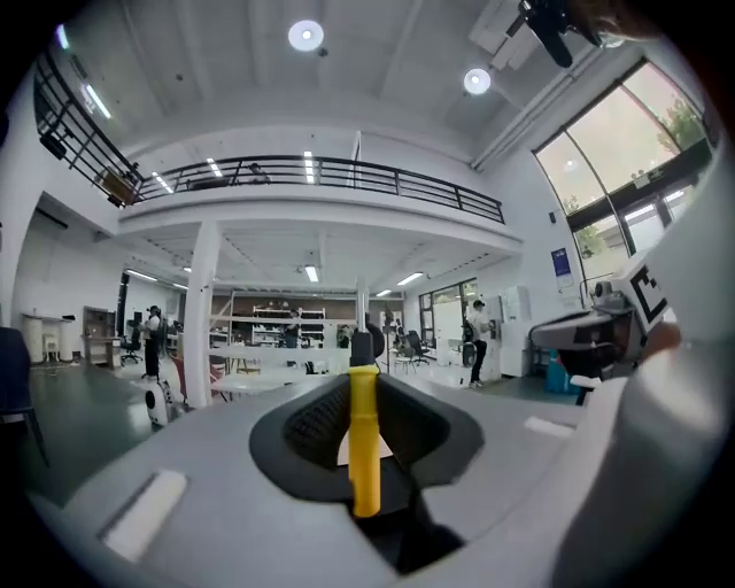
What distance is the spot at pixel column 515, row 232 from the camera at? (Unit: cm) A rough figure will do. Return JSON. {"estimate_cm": 287}
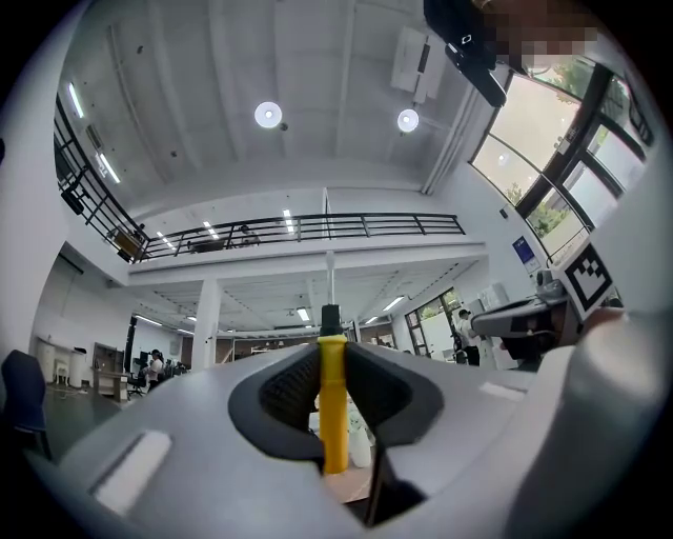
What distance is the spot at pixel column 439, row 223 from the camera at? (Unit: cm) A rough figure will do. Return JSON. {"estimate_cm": 358}
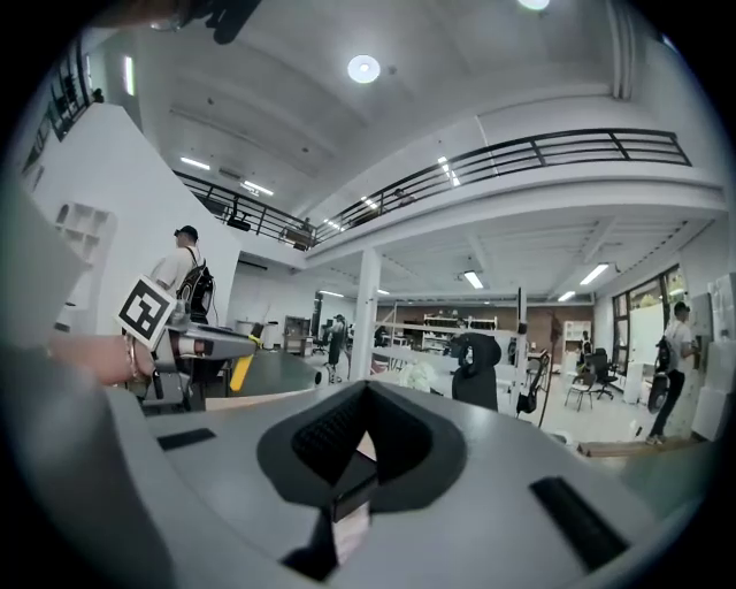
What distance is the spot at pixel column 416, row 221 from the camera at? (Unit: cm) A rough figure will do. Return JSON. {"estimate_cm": 226}
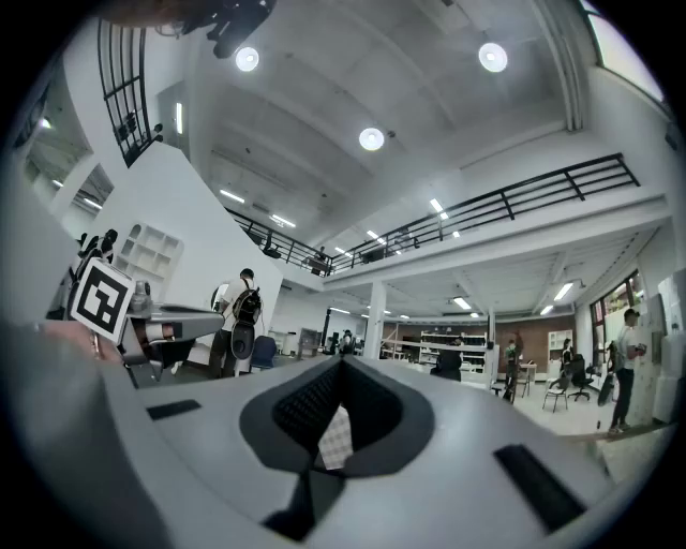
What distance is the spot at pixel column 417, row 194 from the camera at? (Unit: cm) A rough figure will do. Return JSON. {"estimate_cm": 538}
